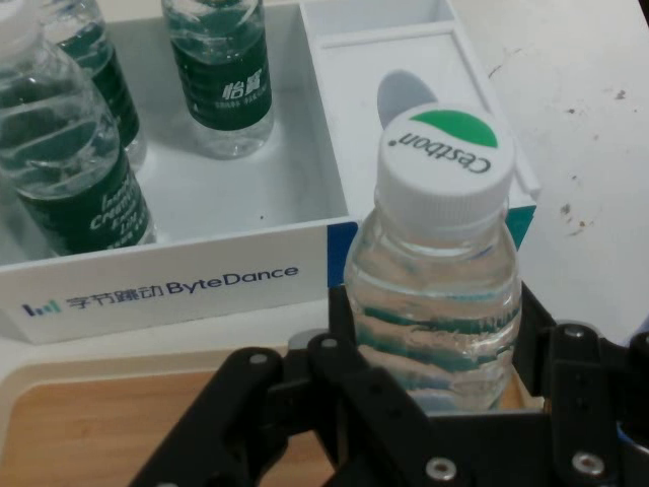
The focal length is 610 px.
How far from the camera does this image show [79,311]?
1.148ft

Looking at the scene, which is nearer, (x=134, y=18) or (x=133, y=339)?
(x=133, y=339)

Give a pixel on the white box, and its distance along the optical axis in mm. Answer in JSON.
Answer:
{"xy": [162, 284], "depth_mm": 342}

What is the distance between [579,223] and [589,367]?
0.33 meters

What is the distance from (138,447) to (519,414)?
26.7 cm

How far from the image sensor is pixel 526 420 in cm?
11.6

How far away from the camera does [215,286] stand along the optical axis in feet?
1.16

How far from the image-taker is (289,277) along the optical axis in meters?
0.36

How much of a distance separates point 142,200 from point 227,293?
3.00 inches

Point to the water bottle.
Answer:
[437,294]

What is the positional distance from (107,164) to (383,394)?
0.25 m

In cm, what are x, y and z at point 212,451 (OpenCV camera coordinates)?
(-1.9, 3.6, 10.6)

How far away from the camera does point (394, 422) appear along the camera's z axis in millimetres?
104

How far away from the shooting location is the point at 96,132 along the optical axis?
306 millimetres

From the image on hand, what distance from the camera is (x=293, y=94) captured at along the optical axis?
0.49 metres

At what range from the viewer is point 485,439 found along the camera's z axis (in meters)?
0.11

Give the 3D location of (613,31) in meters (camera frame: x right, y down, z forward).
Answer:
(0.254, -0.186, 0.546)

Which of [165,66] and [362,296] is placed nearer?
[362,296]

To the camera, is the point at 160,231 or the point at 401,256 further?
the point at 160,231
